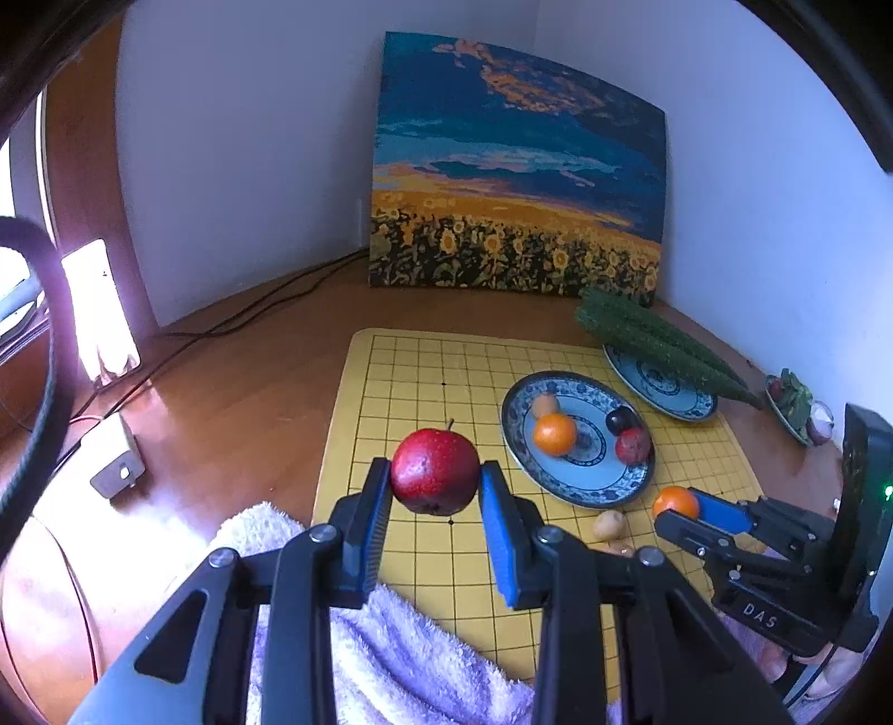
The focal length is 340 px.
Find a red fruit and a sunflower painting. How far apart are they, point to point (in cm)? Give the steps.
Red fruit: pixel (435, 467), depth ≈ 10.5 cm
Sunflower painting: pixel (519, 172), depth ≈ 39.9 cm
Offset in the image plane ≈ 33.7 cm
Depth offset = 39.9 − 10.5 = 29.4 cm
Distance = √(offset in the image plane² + depth offset²) = √(33.7² + 29.4²) = 44.7 cm
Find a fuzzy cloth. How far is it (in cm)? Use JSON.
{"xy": [401, 670], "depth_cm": 13.3}
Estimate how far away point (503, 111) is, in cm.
35.7
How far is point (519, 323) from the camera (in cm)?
41.2
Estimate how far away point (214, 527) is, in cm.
18.7
